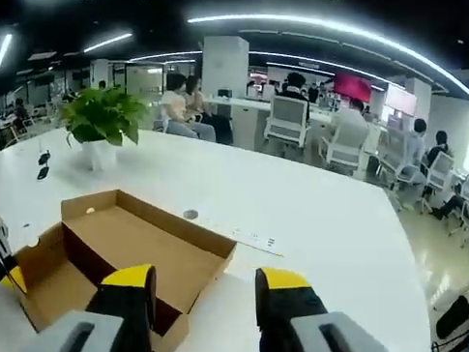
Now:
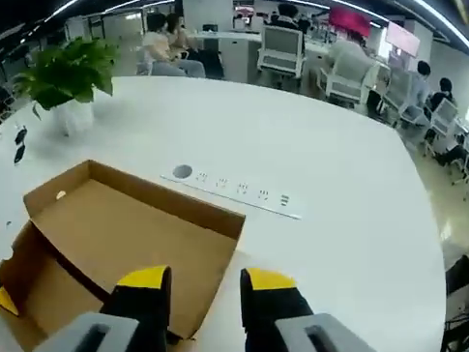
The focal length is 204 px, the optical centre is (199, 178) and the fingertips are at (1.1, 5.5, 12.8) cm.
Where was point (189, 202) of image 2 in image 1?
[192, 227]
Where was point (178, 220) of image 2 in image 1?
[183, 242]
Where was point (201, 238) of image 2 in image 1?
[200, 256]
